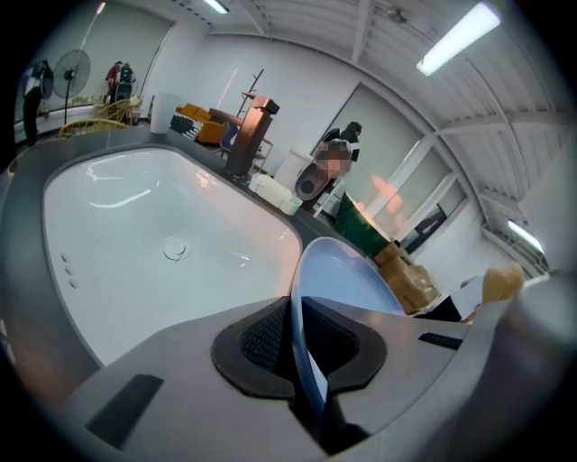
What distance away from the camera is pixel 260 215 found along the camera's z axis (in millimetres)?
242

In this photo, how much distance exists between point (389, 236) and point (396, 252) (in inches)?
30.23

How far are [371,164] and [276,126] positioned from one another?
1937mm

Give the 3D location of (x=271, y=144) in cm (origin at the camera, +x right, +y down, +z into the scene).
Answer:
(-34.4, -142.4, 205.3)

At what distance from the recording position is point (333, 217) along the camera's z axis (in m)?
2.71

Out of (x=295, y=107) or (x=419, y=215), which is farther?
(x=419, y=215)

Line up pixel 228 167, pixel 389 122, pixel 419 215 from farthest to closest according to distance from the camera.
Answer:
1. pixel 419 215
2. pixel 389 122
3. pixel 228 167

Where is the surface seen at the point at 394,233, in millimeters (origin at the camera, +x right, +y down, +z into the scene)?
(2296, 75, 2660)

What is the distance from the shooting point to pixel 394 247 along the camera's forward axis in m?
2.10

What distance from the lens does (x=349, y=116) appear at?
6.426 feet

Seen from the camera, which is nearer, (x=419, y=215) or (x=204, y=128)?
(x=204, y=128)

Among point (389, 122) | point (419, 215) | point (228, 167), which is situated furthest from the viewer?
point (419, 215)

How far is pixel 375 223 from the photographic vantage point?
104.21 inches

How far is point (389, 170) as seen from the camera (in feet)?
7.21

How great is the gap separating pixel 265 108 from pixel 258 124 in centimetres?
3.4

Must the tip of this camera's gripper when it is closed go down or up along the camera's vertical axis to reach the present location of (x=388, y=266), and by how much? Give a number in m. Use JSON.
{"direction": "down", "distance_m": 0.581}

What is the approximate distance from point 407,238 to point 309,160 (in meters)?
2.92

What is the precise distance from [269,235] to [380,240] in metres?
2.45

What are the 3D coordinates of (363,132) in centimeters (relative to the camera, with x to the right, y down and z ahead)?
(130.9, -179.7, 202.2)

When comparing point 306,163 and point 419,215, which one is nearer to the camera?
point 306,163

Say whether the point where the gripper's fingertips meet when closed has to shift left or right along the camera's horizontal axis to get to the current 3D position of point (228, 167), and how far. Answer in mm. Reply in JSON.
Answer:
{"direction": "left", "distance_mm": 151}

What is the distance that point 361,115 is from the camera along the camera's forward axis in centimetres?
190.2

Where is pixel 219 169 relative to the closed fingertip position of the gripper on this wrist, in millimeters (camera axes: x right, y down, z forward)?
(-175, -193, 166)

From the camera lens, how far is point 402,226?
2552 mm

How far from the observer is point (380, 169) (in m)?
2.23

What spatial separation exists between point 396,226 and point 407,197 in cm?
69.2

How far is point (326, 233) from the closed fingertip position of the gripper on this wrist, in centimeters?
23.0
